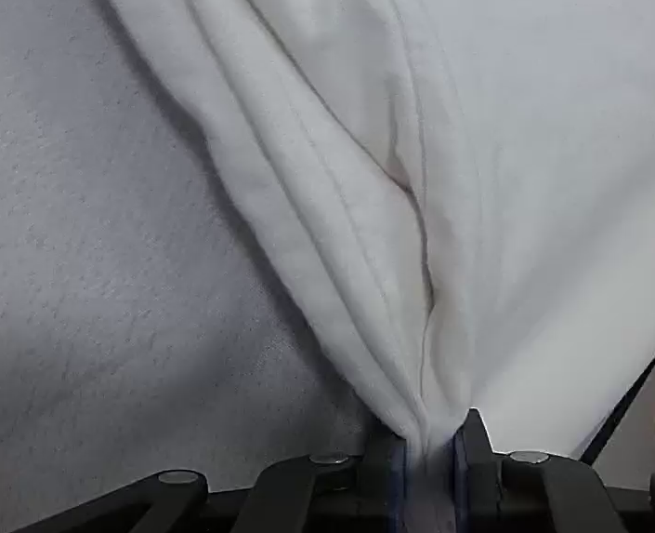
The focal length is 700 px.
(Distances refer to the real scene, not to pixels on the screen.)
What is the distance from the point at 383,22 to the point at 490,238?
2.28 inches

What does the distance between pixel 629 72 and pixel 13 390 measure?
8.33 inches

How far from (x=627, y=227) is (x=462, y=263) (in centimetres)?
8.5

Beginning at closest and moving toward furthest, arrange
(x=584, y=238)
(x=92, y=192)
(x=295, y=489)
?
(x=295, y=489)
(x=92, y=192)
(x=584, y=238)

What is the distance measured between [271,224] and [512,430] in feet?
0.269

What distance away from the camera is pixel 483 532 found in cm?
10.0

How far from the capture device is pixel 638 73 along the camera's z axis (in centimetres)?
22.1

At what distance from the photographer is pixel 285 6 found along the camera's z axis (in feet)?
0.437

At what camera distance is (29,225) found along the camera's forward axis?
0.423 feet

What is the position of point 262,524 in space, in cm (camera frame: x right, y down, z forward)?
(-0.9, 3.3, 8.6)

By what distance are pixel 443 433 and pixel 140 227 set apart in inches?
2.99

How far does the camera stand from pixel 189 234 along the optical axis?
0.484 ft

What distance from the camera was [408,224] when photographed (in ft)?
0.479

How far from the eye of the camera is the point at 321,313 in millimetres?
139

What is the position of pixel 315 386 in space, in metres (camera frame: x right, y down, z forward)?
(-0.003, 0.027, 0.157)

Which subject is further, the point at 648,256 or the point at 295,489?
the point at 648,256

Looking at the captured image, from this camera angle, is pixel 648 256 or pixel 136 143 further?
pixel 648 256

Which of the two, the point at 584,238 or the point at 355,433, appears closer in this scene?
the point at 355,433

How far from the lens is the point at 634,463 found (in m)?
0.813

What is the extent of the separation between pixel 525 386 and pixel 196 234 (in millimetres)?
91

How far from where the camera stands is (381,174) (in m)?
0.145

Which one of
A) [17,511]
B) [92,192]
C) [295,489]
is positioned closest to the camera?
[295,489]

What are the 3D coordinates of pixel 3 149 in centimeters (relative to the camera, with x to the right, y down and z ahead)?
(-6.6, -2.3, 12.9)
